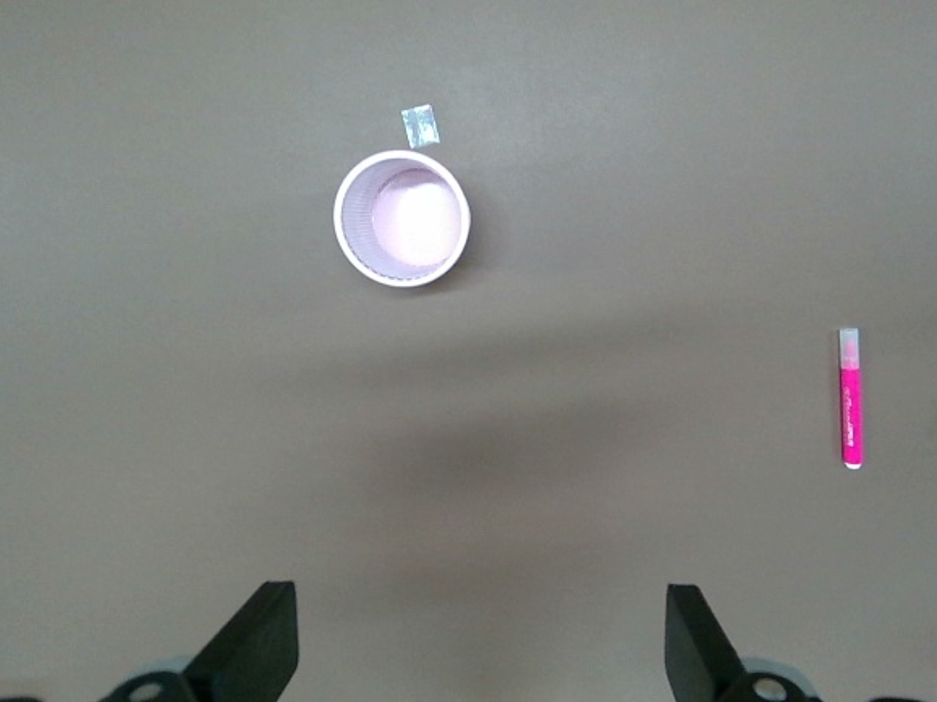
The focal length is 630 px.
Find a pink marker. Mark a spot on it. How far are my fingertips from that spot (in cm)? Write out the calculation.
Where the fingertips would meet: at (483, 598), depth ≈ 16.4 cm
Pink marker: at (847, 337), depth ≈ 55.0 cm
Ahead = object depth - fingertip depth = 55.0 - 16.4 = 38.6 cm
Right of the fingertips ≈ 29.6 cm
Down from the fingertips ≈ -8.3 cm
Distance = sqrt(ahead^2 + right^2 + down^2) = sqrt(38.6^2 + 29.6^2 + (-8.3)^2) = 49.3 cm
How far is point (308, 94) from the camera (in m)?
0.48
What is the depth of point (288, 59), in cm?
47.2
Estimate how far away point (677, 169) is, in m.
0.51
